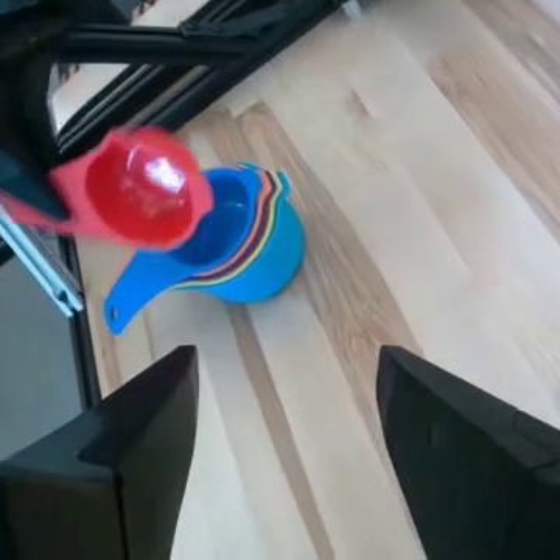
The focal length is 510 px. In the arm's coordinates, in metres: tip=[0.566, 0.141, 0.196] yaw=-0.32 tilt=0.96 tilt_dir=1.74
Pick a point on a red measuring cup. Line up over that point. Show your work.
Red measuring cup: pixel (134, 192)
Going straight down, the gripper lands at: (478, 456)
Offset right in the picture: about -0.113 m
Offset up in the picture: about 0.122 m
Picture right, in the arm's axes = (cos(yaw), sin(yaw)) = (cos(-0.32), sin(-0.32)) = (0.949, -0.315)
Picture up, in the arm's axes = (-sin(yaw), cos(yaw)) = (0.315, 0.949)
Move = offset right * picture right + offset up * picture up = -0.113 * (0.949, -0.315) + 0.122 * (0.315, 0.949) = (-0.069, 0.151) m
Target = tip + move = (0.566, 0.141) + (-0.069, 0.151) = (0.497, 0.292) m
Length of the move = sqrt((-0.069)^2 + 0.151^2) = 0.166 m
Lined up to begin with (within 0.02 m)? 0.166 >= 0.02, so no
